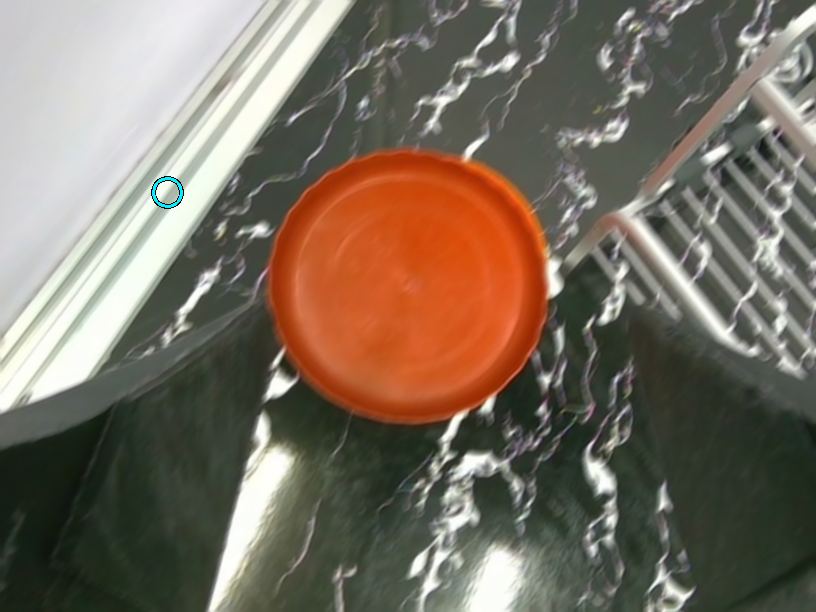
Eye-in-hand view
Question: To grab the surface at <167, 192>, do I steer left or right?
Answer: left

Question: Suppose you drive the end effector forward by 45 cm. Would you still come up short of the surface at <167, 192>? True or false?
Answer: False.

